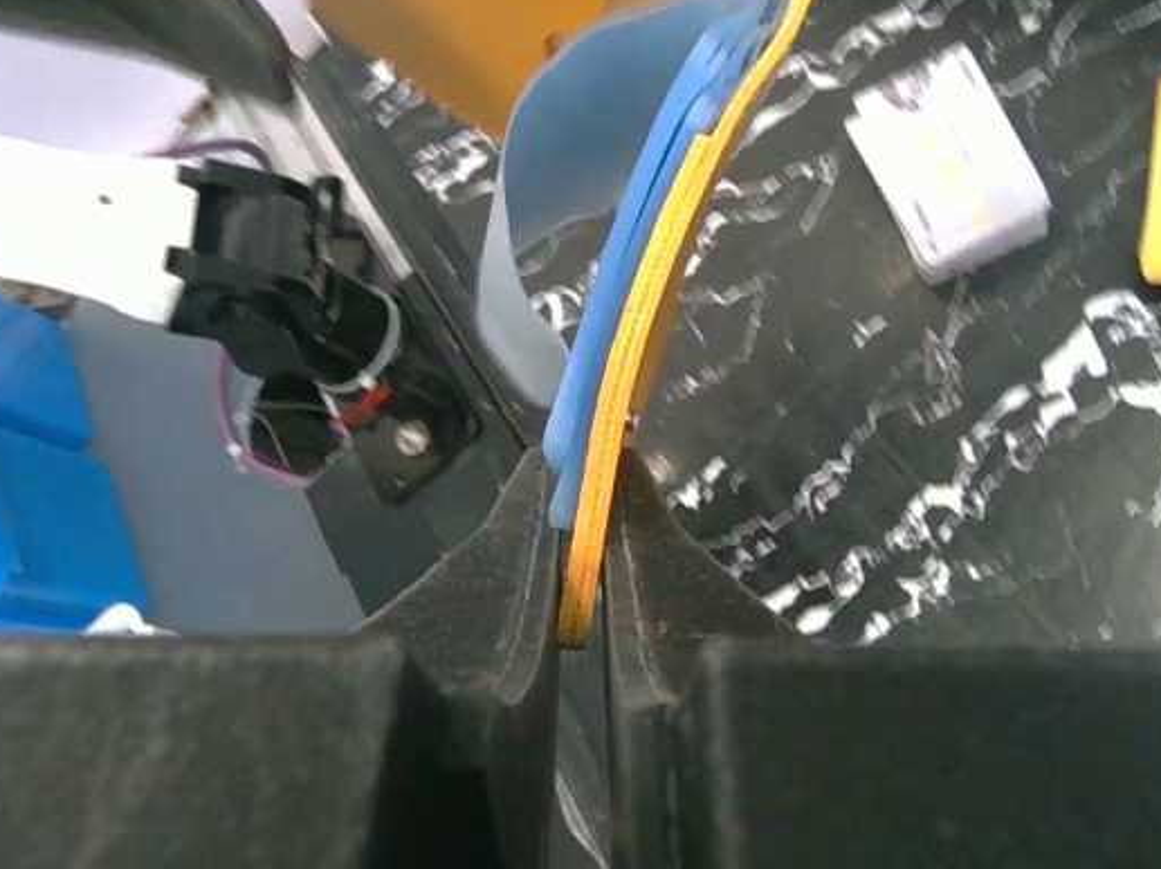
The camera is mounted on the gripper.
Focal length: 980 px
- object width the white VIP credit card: 5.8cm
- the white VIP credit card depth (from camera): 43.0cm
